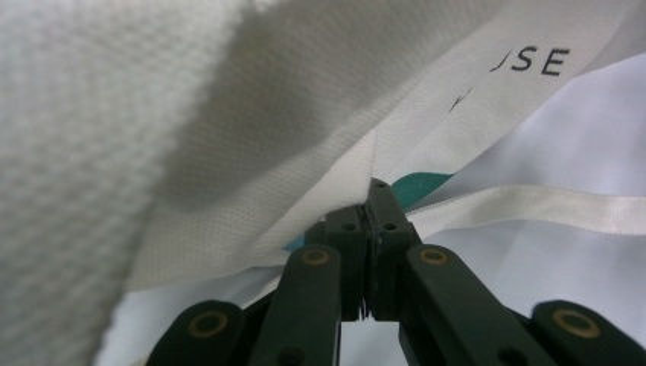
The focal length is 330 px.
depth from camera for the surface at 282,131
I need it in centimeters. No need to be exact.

9cm

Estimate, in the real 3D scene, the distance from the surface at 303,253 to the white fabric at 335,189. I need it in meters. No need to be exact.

0.03m

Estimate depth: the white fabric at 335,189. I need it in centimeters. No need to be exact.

10cm

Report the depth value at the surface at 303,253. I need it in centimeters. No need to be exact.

8cm

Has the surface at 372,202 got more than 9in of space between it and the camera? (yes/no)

No

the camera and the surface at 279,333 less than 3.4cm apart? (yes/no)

No

